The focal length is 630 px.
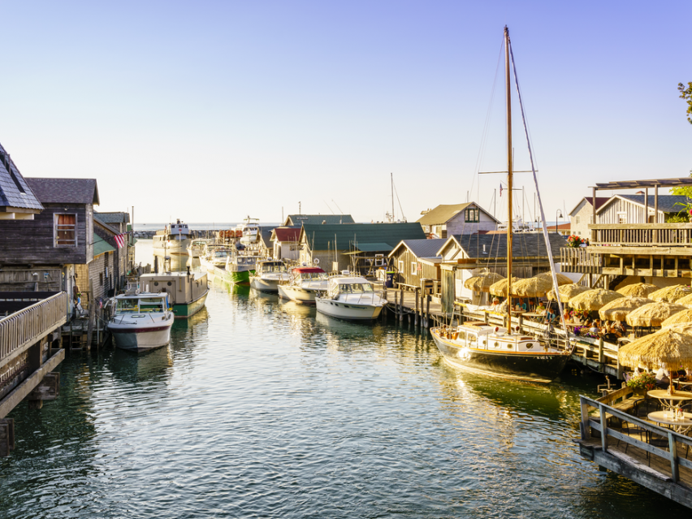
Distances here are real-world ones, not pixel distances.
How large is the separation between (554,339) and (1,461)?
75.4ft

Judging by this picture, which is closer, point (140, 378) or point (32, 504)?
point (32, 504)

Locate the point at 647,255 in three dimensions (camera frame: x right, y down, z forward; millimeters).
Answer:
(14381, -194, 29873)

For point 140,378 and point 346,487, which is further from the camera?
point 140,378

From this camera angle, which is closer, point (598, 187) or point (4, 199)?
point (4, 199)

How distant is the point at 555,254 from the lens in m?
47.4

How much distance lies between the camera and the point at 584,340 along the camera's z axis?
93.6 feet

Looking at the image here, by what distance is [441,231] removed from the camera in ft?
255

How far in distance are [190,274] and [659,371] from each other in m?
39.7

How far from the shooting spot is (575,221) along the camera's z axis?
257 ft

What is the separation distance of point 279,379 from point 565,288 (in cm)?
1522

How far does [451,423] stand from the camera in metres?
22.8

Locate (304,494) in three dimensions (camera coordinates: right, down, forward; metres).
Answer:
(-1.11, 6.22, 16.78)

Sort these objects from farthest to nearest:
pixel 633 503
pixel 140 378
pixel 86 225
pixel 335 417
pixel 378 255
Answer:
pixel 378 255 > pixel 86 225 > pixel 140 378 > pixel 335 417 > pixel 633 503

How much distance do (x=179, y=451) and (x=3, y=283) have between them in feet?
72.6

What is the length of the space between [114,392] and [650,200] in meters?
46.1

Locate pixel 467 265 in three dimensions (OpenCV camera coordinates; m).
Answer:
(8.93, 0.42, 46.19)

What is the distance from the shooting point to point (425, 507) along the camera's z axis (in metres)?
16.0

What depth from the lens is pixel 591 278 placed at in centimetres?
3479

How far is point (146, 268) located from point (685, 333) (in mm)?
68849

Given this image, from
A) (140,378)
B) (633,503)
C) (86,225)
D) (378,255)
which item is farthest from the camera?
(378,255)

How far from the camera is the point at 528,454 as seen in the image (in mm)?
19474

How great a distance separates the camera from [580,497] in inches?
634
